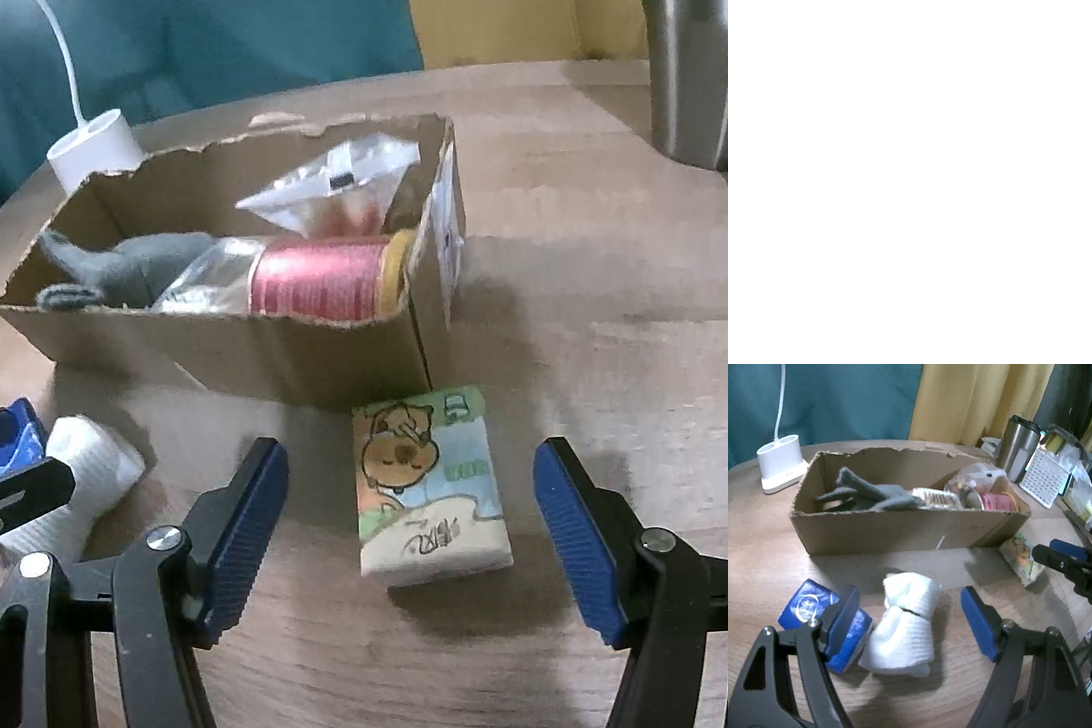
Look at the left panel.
Quick one: the cartoon tissue pack @ column 430, row 486 or the steel tumbler @ column 697, row 36, which is farther out from the camera? Reply in plain English. It's the steel tumbler.
Not the length, the width: how wide is the cartoon tissue pack @ column 430, row 486? Reply in plain English. Probably around 4.5 centimetres.
